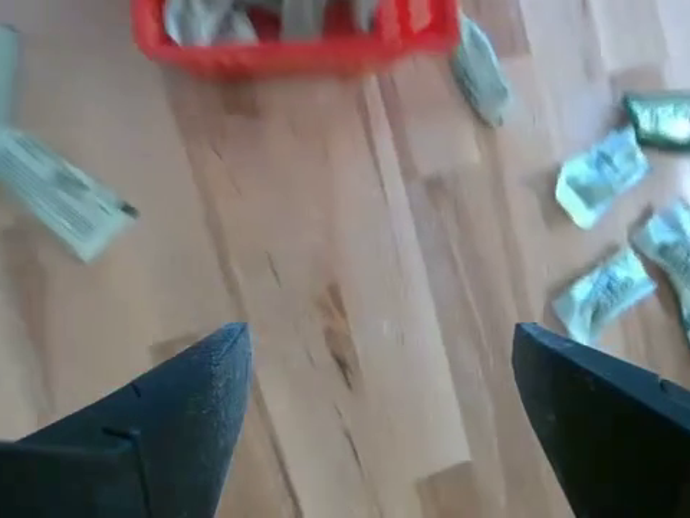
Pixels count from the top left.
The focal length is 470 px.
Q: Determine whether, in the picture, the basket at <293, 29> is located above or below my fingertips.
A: above
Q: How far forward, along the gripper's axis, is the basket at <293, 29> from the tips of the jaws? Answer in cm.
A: 13.0 cm
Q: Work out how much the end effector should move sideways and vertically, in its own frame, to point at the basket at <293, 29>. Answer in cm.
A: left 3.2 cm, up 7.9 cm
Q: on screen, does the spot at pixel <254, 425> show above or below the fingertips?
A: below
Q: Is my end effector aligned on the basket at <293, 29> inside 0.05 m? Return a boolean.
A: false
